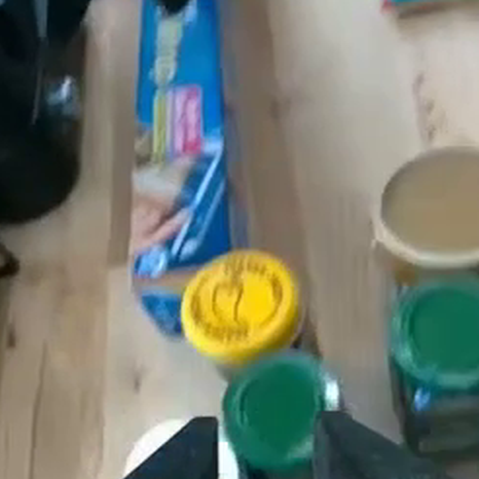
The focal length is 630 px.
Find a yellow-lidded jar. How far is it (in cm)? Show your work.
Location: (242, 308)
Opposite edges: (183, 332), (296, 284)
Size in pixels = √((296 − 183)² + (332 − 284)²) = 123 px
True size ≈ 4.9 cm
Depth = focal length × true size / size in pixels = 630 × 4.9 / 123 = 25.1 cm
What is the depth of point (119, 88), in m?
0.512
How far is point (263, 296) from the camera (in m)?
0.253
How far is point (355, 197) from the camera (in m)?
0.393
